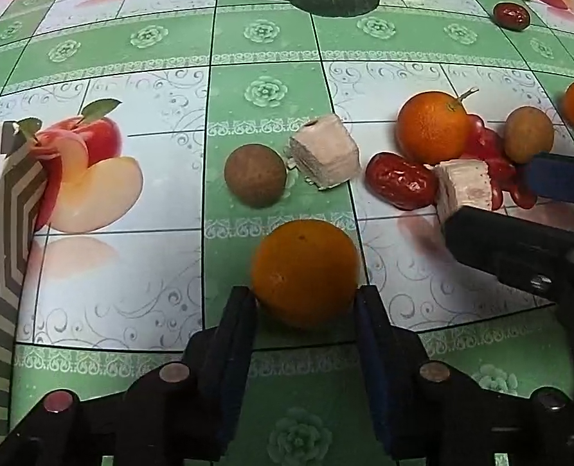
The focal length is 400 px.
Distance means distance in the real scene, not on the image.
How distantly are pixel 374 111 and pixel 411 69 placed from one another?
43mm

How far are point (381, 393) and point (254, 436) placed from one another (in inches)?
2.16

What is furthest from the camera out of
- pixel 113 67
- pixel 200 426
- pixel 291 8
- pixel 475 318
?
pixel 291 8

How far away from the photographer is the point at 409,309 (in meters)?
0.134

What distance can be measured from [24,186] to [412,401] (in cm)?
15.0

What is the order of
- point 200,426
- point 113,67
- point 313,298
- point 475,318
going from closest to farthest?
point 200,426, point 313,298, point 475,318, point 113,67

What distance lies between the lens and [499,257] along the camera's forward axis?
98 millimetres

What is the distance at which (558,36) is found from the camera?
0.225 m

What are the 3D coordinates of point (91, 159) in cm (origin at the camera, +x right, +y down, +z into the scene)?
(-8.8, -3.1, 16.1)

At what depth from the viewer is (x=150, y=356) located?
12.5cm

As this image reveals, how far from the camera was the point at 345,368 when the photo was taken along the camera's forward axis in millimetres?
125

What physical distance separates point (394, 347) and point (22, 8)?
1.150 ft

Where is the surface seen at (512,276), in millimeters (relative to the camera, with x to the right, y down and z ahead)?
(60, 13, 94)

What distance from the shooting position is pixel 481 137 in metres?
0.171

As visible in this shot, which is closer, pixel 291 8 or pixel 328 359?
pixel 328 359

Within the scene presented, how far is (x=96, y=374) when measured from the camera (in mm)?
120

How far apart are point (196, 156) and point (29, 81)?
0.428 feet

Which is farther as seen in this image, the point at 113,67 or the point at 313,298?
the point at 113,67

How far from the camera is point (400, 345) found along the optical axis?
0.092 meters

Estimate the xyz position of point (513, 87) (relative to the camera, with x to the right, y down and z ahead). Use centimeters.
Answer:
(13.0, -8.1, 18.9)

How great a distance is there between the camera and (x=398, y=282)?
138 mm

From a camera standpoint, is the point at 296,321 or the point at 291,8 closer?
the point at 296,321

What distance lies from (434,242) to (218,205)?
3.33 inches
